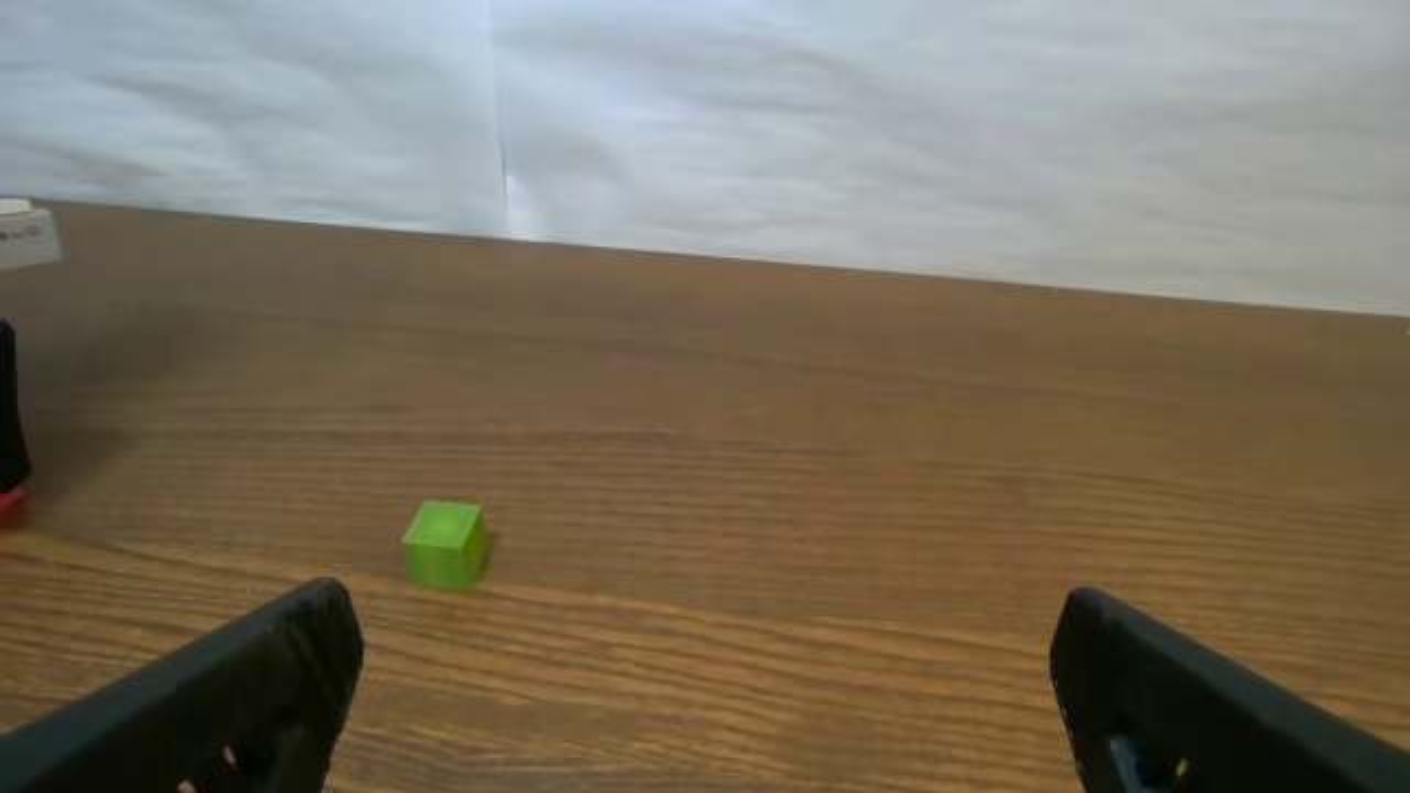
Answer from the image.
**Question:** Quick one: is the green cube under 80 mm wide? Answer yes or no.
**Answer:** Yes

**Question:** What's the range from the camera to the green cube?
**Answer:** Approx. 310 mm

